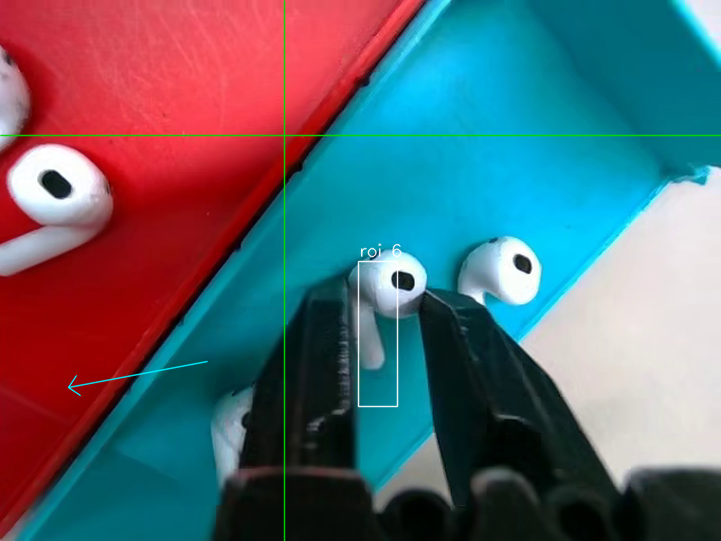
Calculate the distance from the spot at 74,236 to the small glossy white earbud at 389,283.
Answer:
About 64 millimetres.
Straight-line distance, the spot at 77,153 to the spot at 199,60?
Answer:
About 31 millimetres.
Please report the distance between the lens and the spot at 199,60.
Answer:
About 92 millimetres.
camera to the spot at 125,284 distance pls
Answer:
About 96 millimetres.
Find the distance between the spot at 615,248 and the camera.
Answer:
About 126 millimetres.
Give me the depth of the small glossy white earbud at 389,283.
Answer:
About 93 millimetres.
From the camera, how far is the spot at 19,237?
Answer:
About 88 millimetres.
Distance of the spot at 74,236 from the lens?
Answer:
About 88 millimetres.
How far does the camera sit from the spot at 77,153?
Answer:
About 86 millimetres.
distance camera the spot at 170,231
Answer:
About 96 millimetres.
